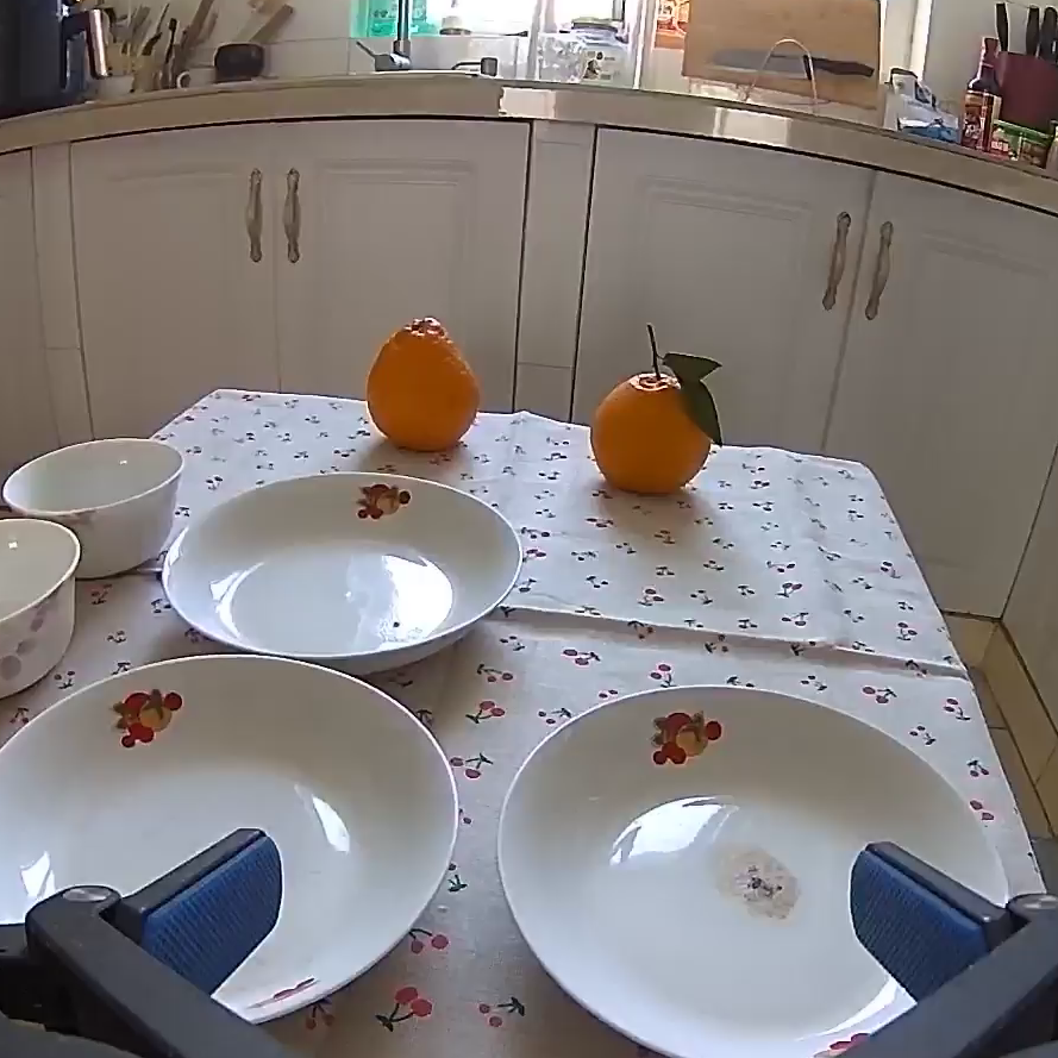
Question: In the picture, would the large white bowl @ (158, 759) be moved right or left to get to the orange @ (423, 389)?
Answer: right

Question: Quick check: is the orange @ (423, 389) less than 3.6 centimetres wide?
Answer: no

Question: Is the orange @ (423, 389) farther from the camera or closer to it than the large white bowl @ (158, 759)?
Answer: farther

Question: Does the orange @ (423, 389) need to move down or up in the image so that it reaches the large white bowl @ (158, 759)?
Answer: down

